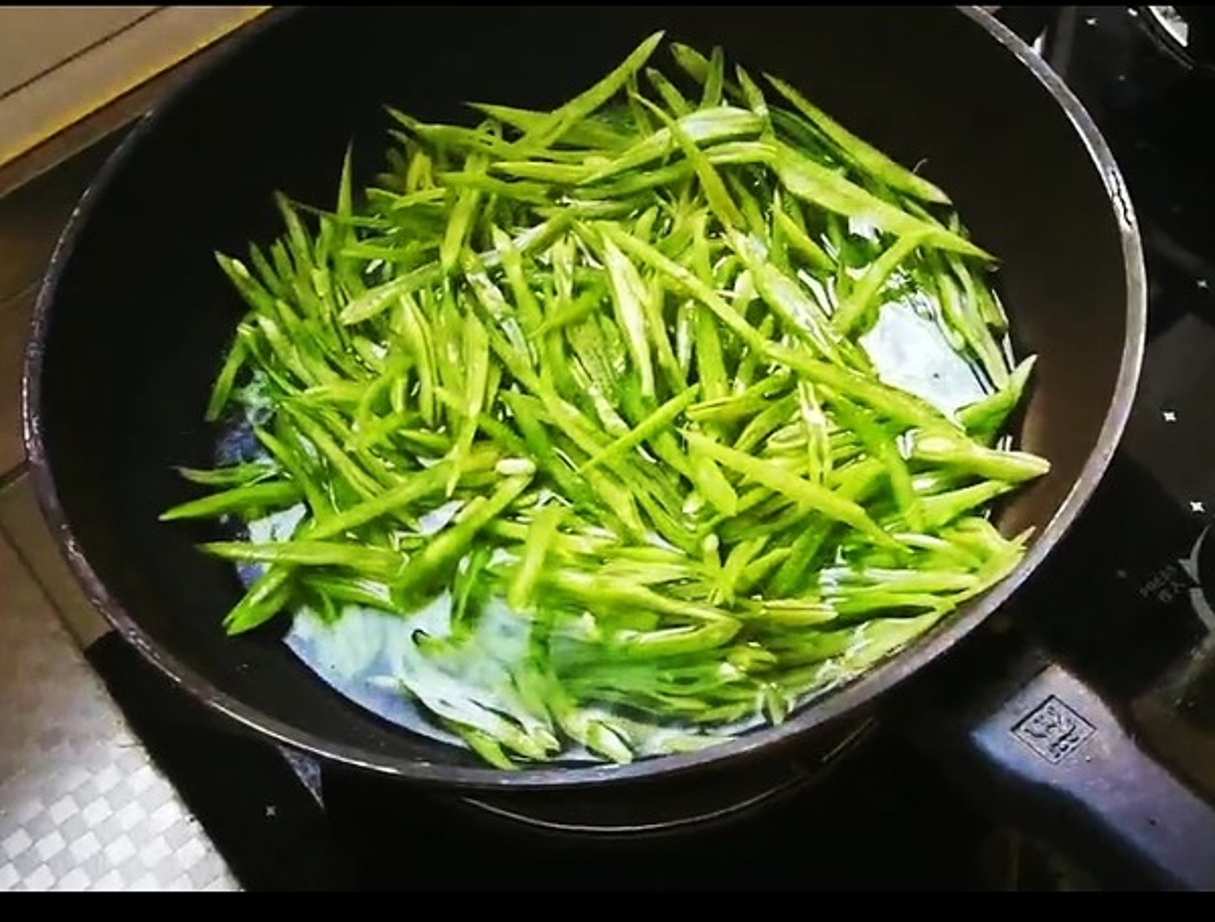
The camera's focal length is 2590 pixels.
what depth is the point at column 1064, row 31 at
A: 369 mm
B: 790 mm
B
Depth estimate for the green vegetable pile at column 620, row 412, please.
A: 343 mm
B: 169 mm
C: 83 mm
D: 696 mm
D
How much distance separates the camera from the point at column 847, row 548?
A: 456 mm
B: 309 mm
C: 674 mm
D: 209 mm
C
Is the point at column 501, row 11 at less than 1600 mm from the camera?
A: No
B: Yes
B
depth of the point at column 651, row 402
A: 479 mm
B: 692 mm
B
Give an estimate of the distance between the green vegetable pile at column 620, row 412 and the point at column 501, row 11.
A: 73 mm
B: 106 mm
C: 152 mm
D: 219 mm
C
